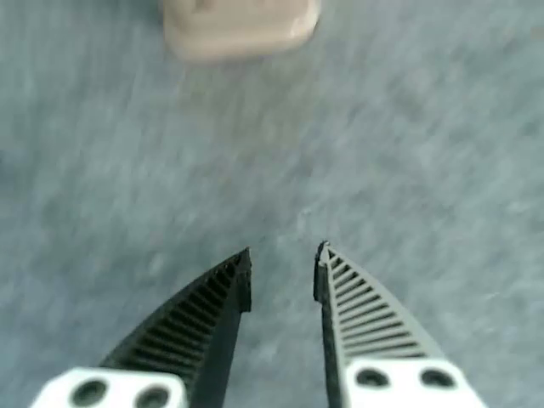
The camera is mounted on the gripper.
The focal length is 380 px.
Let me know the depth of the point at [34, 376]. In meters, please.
0.138 meters
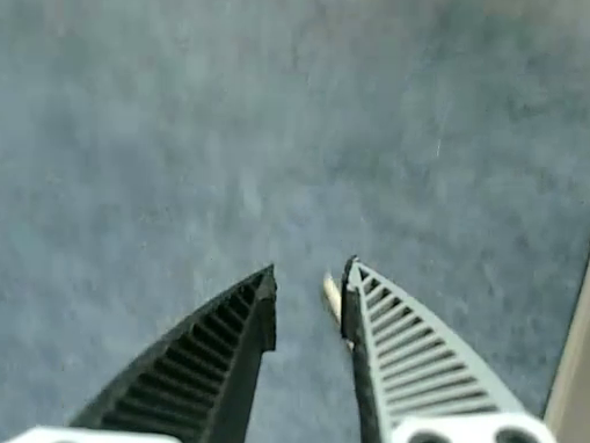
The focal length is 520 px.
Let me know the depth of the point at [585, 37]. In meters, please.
0.257 meters
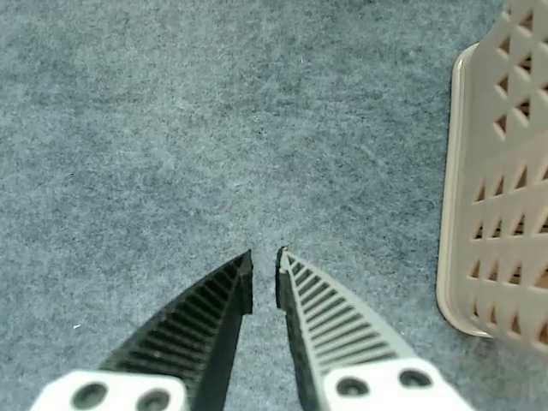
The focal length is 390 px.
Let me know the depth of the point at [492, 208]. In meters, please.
0.144 meters
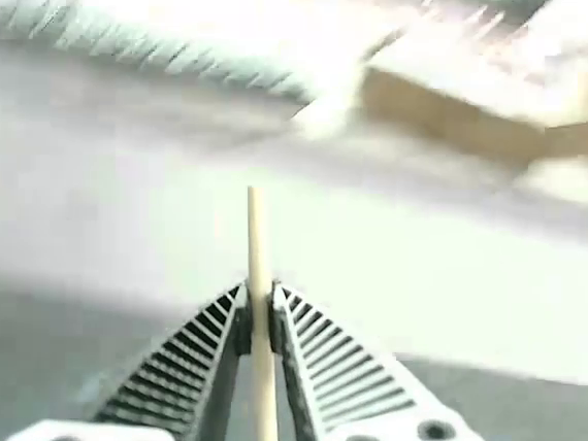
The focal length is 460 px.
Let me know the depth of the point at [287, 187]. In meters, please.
0.454 meters
